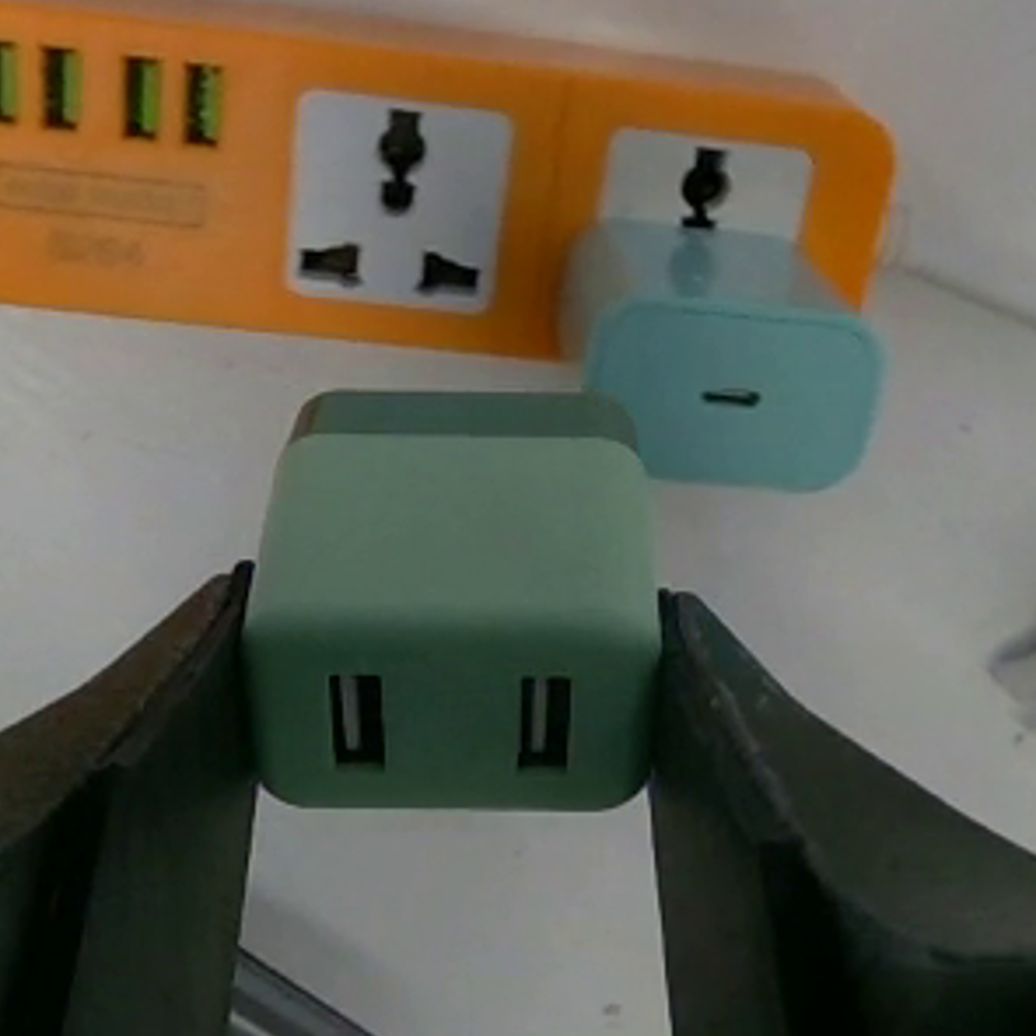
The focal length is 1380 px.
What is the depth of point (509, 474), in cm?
14.2
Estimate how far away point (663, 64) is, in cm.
23.1
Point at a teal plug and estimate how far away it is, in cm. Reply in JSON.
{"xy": [747, 376], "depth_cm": 19.2}
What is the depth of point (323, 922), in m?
0.319
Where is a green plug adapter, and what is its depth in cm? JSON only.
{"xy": [449, 617], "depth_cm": 12.6}
